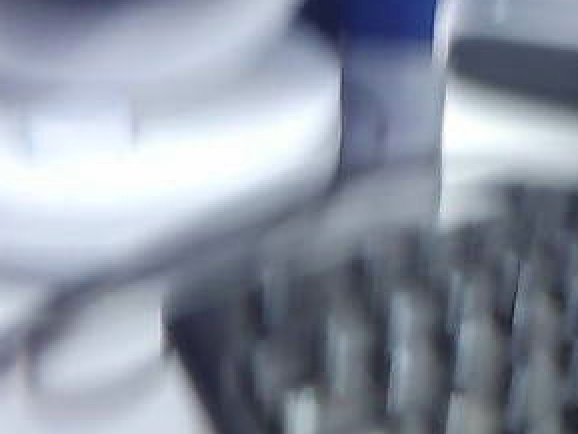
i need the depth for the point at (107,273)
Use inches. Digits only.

14.6

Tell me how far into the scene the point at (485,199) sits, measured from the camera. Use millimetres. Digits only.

293

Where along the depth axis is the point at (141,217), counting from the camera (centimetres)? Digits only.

36.1

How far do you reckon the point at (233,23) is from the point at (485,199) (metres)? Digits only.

0.164

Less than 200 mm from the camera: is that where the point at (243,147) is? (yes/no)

no

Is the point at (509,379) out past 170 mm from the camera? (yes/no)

yes

